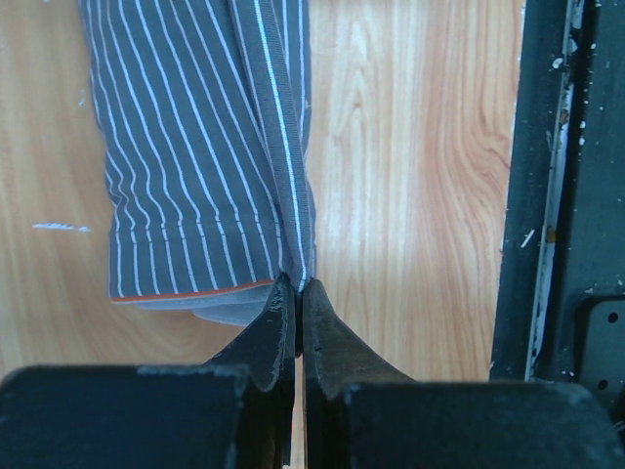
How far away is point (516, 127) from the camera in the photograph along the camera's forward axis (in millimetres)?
231

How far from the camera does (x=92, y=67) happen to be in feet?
0.54

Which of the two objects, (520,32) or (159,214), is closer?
(159,214)

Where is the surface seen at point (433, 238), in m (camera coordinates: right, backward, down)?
(0.060, -0.213, 0.002)

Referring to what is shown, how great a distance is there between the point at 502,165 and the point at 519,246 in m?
0.06

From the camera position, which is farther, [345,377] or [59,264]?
[59,264]

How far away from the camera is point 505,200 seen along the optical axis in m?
0.22

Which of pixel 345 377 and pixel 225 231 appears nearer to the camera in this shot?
pixel 345 377

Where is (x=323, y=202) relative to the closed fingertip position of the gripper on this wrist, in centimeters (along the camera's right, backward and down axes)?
(1.0, -5.0, -3.4)

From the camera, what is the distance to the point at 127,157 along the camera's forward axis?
0.540 feet

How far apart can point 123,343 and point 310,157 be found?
123 millimetres

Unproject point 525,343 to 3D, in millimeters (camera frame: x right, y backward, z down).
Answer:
(129, -257, 66)

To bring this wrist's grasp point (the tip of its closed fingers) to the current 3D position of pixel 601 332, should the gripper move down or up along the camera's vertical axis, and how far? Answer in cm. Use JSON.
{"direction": "down", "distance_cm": 3.6}

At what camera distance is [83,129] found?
0.573 ft

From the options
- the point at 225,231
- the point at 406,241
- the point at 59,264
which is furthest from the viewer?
the point at 406,241

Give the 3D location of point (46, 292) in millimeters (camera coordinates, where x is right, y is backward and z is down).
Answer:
(-119, -184, 26)

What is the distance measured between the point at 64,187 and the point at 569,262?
25.4cm

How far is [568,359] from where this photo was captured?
0.797 ft

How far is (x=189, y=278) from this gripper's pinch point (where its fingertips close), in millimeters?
41

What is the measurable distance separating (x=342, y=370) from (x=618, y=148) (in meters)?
0.23

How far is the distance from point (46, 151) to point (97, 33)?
5.3 cm

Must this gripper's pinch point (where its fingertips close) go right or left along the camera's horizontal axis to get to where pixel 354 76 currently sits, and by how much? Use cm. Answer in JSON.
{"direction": "right", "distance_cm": 2.3}

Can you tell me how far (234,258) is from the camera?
151 mm

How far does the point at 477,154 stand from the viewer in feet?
0.69

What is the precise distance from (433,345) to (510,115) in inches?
4.83

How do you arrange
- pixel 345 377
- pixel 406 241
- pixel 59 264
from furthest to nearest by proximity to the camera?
pixel 406 241
pixel 59 264
pixel 345 377

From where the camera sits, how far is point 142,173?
0.534ft
